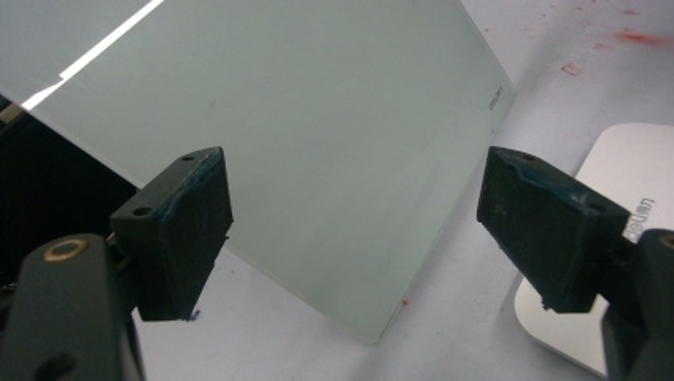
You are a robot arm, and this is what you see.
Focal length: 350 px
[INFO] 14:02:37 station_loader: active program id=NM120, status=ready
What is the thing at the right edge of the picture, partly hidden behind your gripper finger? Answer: It's a white object with rounded corners and grey lettering on it.
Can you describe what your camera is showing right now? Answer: My two dark gripper fingers are open over a pale surface with some red marks on it. Between and beyond them lies a flat, glossy, grey-green panel with a bright reflection across one corner. A white object with rounded corners and grey lettering is partly in view on the right.
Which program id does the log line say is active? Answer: NM120
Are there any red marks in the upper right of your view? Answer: Yes, there are red smudges and specks on the pale surface there.
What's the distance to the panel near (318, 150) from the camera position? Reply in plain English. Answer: The depth is 0.176 metres.
